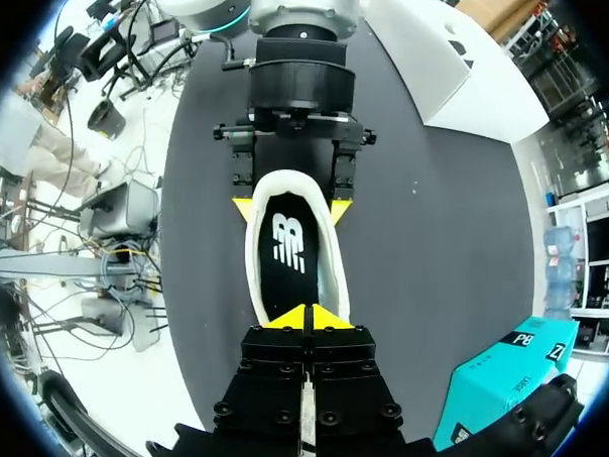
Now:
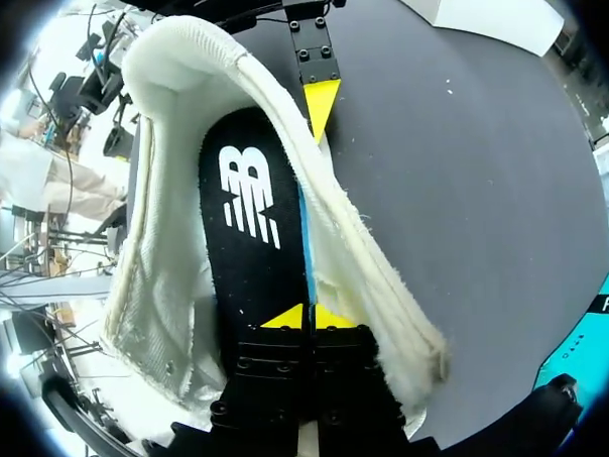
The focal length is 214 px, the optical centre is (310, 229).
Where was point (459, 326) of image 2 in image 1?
[389, 332]
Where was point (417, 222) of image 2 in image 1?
[372, 274]
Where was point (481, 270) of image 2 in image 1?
[405, 304]
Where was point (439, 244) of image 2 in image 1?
[382, 287]
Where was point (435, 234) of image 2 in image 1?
[380, 282]
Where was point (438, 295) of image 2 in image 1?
[378, 313]
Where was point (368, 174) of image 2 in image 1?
[351, 245]
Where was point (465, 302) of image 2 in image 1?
[393, 319]
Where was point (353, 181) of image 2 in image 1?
[342, 248]
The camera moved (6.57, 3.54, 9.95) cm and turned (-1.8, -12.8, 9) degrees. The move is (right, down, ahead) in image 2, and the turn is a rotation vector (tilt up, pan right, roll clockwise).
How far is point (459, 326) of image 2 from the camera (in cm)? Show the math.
Match in image 1: (389, 332)
Lens distortion: too large to triangulate
Estimated depth ≈ 11.3 cm
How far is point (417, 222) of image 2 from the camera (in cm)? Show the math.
Match in image 1: (372, 274)
Lens distortion: too large to triangulate
Estimated depth ≈ 12.6 cm
